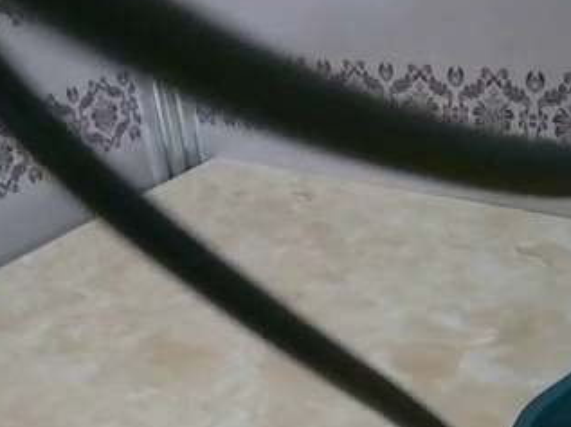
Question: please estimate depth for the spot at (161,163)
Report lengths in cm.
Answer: 73.7 centimeters.

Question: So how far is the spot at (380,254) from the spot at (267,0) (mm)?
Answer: 253 millimeters.

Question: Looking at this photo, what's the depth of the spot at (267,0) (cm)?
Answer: 62.0 centimeters.

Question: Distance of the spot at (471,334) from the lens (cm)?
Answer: 40.7 centimeters.

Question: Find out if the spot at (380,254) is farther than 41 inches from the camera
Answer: No.

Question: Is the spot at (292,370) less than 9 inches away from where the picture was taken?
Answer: No.

